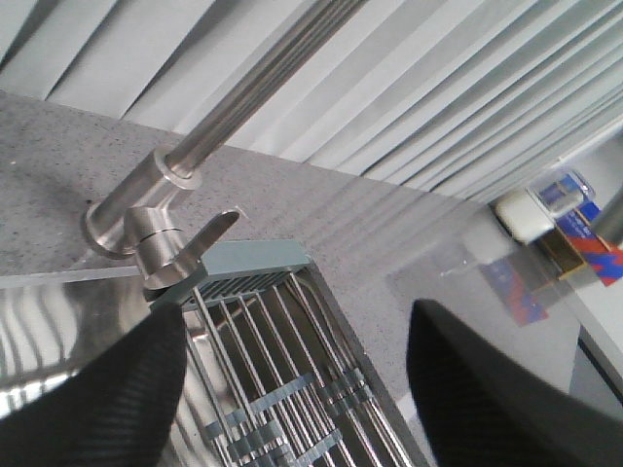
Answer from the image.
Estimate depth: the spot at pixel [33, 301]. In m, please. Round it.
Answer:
It's about 0.34 m away.
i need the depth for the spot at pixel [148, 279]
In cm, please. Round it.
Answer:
Roughly 36 cm from the viewpoint.
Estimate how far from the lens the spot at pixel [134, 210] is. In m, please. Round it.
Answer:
I'd estimate 0.37 m.
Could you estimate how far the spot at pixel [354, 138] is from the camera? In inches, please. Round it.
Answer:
It's 33 in away.
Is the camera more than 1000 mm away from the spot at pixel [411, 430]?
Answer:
nope
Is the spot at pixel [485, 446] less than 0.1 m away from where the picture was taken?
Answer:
yep
